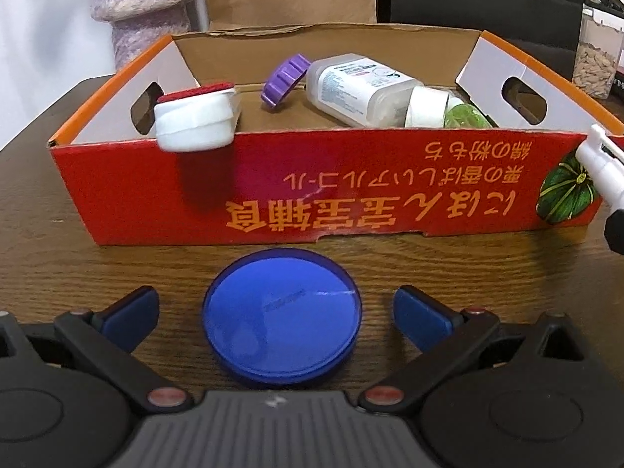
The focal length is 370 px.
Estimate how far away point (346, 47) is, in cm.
33.8
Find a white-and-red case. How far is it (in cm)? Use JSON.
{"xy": [194, 117], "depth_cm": 10.8}
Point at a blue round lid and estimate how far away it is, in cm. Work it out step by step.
Location: (282, 317)
Opposite edges: (201, 317), (361, 317)
Apparent size = 361 - 201 = 160 px
Real size: about 6.5 cm
Depth = focal length * real size / apparent size = 370 * 6.5 / 160 = 15.0 cm
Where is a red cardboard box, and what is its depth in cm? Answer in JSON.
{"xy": [329, 189], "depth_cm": 16.7}
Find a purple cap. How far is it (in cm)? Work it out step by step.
Location: (285, 82)
Opposite edges: (264, 104), (303, 55)
Apparent size = sqrt((303 - 264)^2 + (104 - 55)^2) = 63 px
Real size: about 5.4 cm
Depth = focal length * real size / apparent size = 370 * 5.4 / 63 = 31.7 cm
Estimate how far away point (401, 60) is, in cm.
34.2
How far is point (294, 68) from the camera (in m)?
0.293
